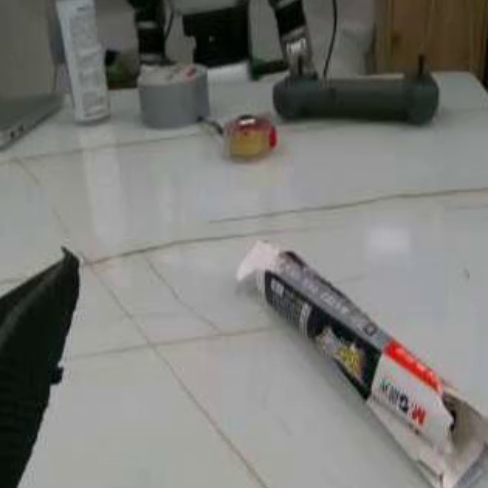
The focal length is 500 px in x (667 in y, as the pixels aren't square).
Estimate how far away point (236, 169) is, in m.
0.582
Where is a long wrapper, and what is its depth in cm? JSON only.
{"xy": [434, 423], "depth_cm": 24.8}
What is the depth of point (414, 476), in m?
0.255
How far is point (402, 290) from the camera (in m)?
0.375
